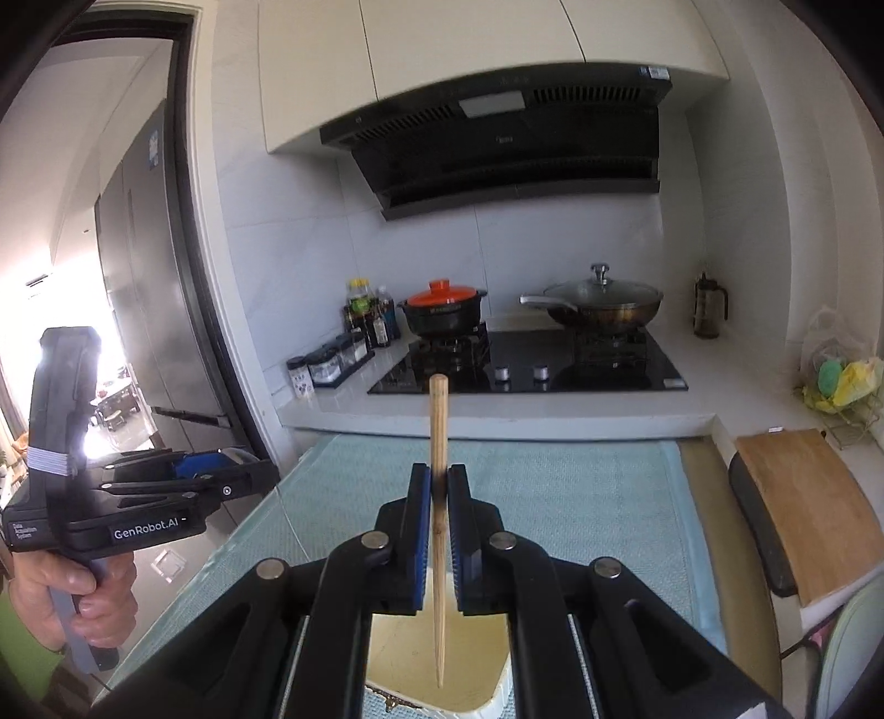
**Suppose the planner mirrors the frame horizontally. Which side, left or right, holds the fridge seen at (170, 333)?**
Right

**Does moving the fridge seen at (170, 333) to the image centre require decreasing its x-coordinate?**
No

